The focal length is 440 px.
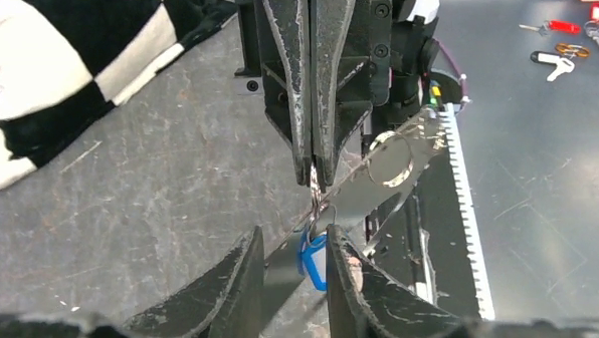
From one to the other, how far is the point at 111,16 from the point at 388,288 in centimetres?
60.4

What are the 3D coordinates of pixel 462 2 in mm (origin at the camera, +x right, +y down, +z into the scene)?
(281, -287, 753)

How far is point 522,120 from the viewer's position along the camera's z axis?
0.602m

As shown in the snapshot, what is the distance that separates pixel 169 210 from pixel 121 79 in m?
0.214

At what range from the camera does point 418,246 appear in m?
0.506

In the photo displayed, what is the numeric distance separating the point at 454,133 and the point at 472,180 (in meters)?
0.076

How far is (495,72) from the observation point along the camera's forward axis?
0.655 meters

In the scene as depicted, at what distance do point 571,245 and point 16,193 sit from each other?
0.698 m

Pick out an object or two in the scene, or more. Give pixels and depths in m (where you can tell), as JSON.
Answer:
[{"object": "blue key", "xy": [313, 261]}, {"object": "silver key", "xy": [561, 65], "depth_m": 0.652}]

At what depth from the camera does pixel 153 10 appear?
63.5 centimetres

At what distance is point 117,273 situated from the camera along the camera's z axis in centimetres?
50.5

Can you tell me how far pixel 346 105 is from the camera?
20.6cm

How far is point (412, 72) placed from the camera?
0.529m

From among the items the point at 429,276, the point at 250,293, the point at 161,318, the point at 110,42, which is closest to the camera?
the point at 161,318

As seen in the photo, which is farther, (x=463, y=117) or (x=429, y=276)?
(x=463, y=117)

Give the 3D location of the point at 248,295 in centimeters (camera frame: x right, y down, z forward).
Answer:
(-1.3, 3.2, 10.9)

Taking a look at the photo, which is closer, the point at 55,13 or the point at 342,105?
the point at 342,105

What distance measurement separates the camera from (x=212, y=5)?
75.3 cm
